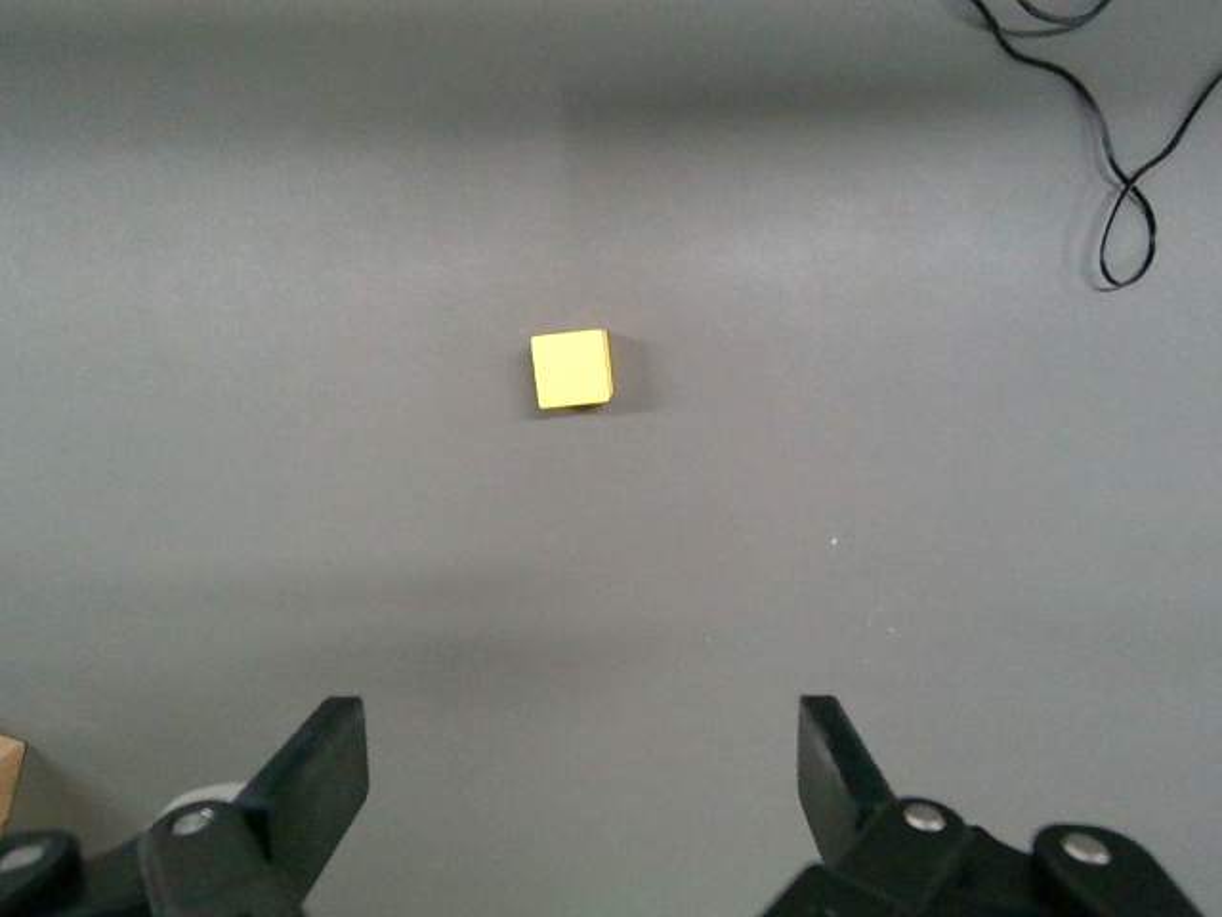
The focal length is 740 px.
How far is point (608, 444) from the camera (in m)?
0.568
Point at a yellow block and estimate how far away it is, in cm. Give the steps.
Location: (575, 358)
Opposite edges: (535, 372), (609, 365)
Size in the image = √((609 − 535)² + (372 − 365)²) = 74 px
Physical size ≈ 5.1 cm
Distance from the camera = focal length × physical size / size in the image = 740 × 5.1 / 74 = 51.0 cm
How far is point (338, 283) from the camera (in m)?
0.557
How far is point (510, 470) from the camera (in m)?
0.574
